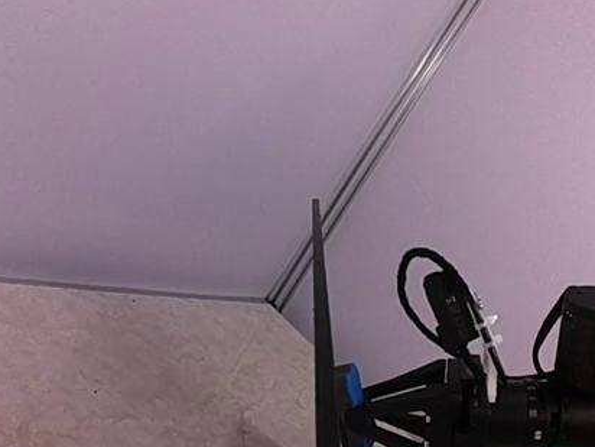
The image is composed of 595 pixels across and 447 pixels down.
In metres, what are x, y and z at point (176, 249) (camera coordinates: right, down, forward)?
(-0.180, 0.037, 0.747)

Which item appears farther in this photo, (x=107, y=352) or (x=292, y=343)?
(x=292, y=343)

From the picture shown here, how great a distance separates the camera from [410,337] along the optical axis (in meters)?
0.840

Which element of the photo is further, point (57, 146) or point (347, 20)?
point (347, 20)

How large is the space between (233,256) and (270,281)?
0.139 m

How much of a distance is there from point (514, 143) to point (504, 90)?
0.101m

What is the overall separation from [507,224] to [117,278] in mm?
605

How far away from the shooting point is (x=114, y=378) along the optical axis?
0.488 metres

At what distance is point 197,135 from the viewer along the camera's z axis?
0.662 meters

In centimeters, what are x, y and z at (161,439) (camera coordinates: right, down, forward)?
(-13.3, 20.1, 44.4)

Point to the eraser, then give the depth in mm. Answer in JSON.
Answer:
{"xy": [354, 392], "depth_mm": 361}

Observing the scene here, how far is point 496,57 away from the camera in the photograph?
83.1 centimetres

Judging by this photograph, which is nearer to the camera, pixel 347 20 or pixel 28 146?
pixel 28 146

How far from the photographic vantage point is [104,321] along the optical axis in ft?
1.874

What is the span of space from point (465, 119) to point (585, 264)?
32.2 centimetres

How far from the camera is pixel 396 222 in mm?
892

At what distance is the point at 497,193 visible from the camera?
795 millimetres

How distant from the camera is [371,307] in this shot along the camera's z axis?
89.1 centimetres
